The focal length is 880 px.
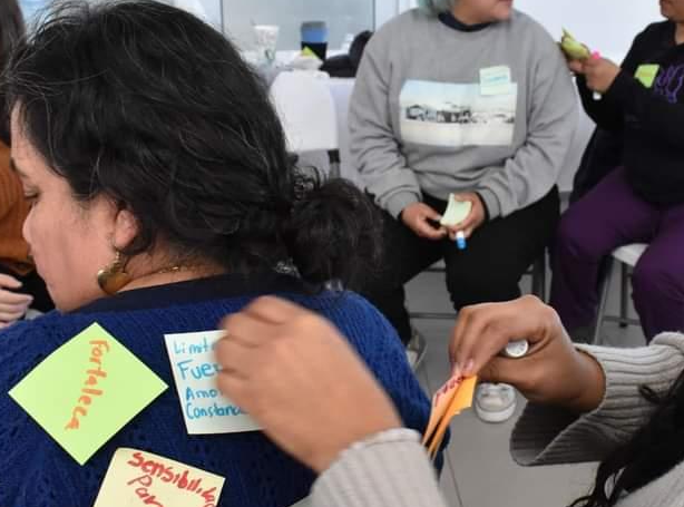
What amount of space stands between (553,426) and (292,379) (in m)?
0.57

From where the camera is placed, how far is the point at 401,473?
641 mm

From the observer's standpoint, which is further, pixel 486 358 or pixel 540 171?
pixel 540 171

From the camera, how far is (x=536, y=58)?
258cm

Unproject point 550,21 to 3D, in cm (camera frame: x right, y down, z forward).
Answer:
(112, -124, 471)

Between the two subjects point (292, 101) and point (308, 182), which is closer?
point (308, 182)

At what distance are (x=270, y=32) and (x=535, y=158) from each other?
1279 mm

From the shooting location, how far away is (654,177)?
242 cm

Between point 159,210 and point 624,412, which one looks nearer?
point 159,210

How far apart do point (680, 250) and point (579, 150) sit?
3.18 feet

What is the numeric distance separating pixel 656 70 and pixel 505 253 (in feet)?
2.25

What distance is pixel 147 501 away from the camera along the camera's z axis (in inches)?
28.8

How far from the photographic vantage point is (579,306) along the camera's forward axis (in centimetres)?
263

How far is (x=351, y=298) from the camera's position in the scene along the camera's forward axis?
94 centimetres

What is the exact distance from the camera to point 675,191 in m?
2.38

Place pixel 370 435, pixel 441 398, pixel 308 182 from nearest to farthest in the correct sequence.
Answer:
pixel 370 435
pixel 441 398
pixel 308 182

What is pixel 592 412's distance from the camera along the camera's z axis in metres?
1.05

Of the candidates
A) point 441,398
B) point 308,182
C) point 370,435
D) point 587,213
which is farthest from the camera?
point 587,213

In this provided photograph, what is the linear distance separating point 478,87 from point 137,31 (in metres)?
1.81

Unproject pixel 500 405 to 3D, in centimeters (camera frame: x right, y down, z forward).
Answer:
(45, 43, 243)

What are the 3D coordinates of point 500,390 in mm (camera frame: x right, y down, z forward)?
(448, 387, 2432)

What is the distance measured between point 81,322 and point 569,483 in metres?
1.66

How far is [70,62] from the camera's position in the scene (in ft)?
2.83
